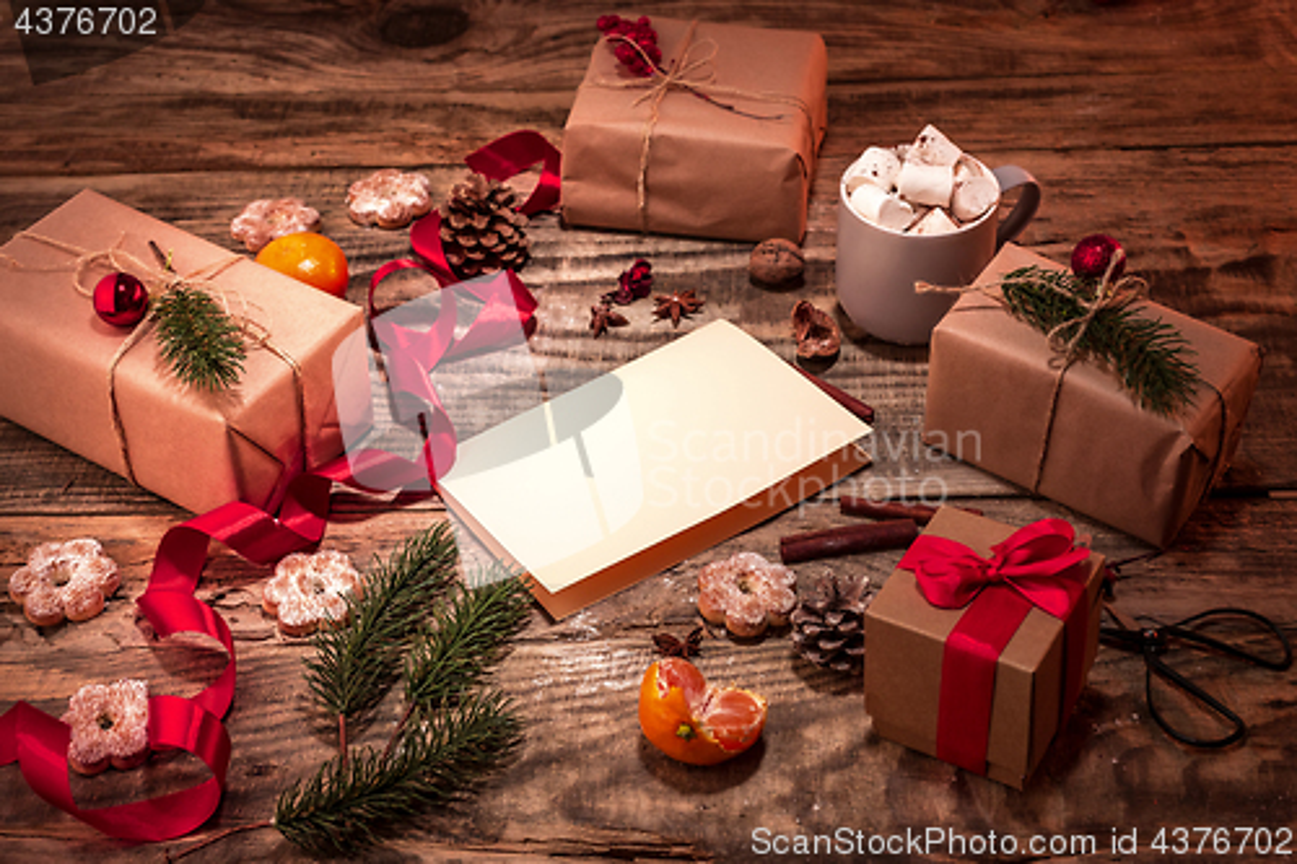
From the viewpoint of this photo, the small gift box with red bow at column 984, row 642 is 75.9 centimeters away.
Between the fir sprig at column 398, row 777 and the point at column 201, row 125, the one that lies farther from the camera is the point at column 201, row 125.
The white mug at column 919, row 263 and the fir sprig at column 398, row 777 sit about 39.8 centimeters from each other.
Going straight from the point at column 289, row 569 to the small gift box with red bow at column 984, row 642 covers 36.2 centimeters.
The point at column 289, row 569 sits 88.9 centimeters from the camera.
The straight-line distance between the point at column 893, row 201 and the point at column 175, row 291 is 39.9 centimeters.
